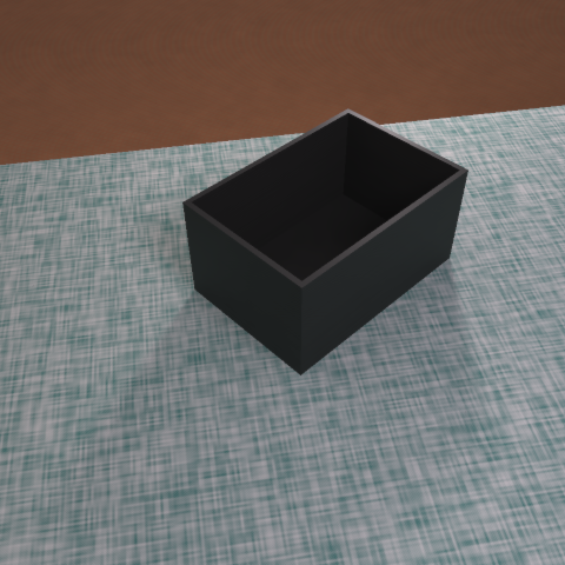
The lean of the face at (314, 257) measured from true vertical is 90 degrees.
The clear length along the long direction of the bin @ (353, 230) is 198 millimetres.
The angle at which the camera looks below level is 45 degrees.
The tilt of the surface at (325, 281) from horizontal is 90 degrees.
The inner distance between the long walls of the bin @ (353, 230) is 133 millimetres.
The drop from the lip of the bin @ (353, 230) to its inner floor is 101 millimetres.
